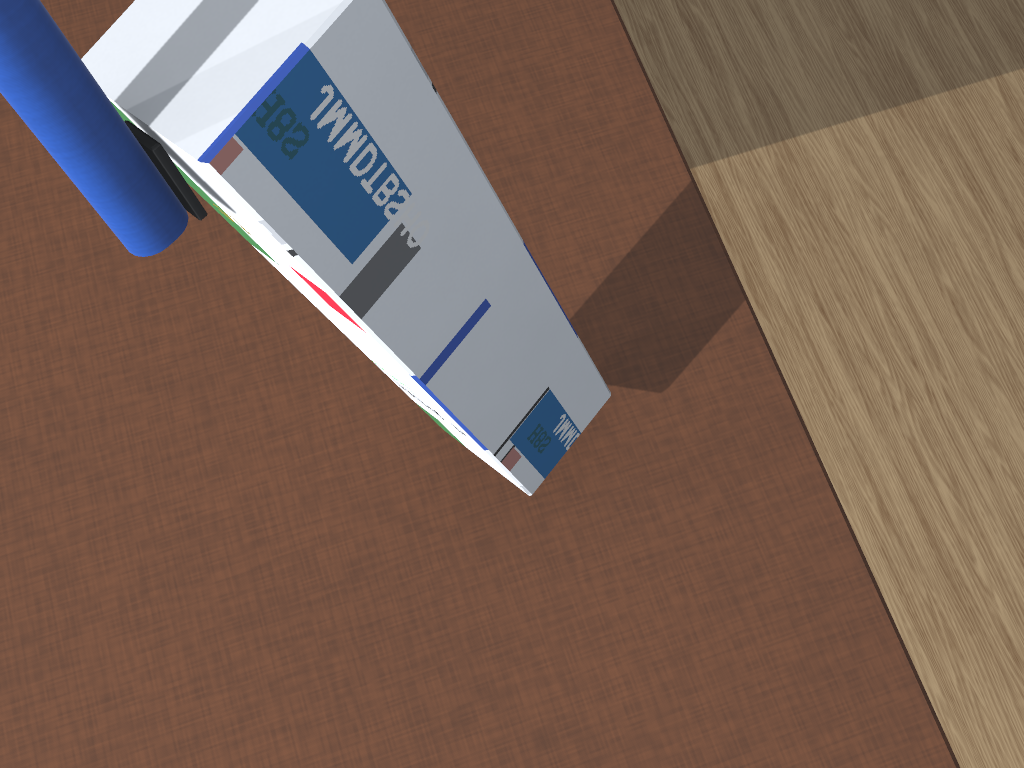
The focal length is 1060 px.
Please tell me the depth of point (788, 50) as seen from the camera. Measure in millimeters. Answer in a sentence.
From the viewpoint of this photo, point (788, 50) is 1517 millimetres away.
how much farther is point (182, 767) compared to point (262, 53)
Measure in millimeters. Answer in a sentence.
In this image, point (182, 767) is behind point (262, 53) by roughly 156 millimetres.
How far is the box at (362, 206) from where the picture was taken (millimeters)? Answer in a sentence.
The box at (362, 206) lies at roughly 200 millimetres from the camera.
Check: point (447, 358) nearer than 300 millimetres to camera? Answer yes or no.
Yes
